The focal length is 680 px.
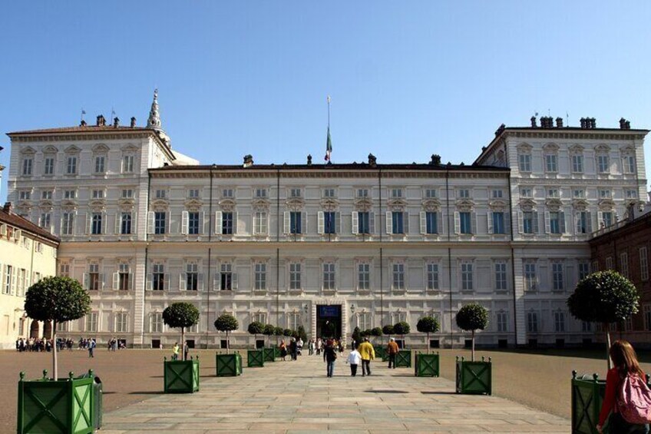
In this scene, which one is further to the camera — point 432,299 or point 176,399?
point 432,299

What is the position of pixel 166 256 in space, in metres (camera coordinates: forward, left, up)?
(63.84, 14.98, -3.70)

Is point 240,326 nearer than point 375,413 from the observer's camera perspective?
No

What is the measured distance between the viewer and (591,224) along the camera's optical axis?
64.4 metres

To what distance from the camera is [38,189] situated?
213 feet

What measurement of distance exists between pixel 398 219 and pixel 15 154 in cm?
3771

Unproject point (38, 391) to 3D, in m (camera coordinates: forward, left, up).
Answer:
(12.23, 5.21, -3.16)

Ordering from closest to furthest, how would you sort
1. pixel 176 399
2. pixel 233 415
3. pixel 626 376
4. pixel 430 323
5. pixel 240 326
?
pixel 626 376, pixel 233 415, pixel 176 399, pixel 430 323, pixel 240 326

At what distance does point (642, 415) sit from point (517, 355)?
44117 millimetres

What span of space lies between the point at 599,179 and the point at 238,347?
3780 centimetres

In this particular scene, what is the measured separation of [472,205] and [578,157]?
37.2 feet

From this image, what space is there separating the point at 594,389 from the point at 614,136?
197ft

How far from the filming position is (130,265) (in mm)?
63812

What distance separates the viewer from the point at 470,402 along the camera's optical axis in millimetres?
19000

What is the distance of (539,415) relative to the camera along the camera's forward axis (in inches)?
648

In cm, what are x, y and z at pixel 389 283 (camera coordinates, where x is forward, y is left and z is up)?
(6375, -605, -623)

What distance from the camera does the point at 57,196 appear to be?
6494 cm

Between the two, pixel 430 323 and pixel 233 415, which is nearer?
pixel 233 415

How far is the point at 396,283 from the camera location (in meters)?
63.8

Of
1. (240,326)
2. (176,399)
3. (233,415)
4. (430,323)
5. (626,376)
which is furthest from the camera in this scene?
(240,326)

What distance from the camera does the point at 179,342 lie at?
61.9 m

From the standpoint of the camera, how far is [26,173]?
65562 mm

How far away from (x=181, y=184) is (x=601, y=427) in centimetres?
5970
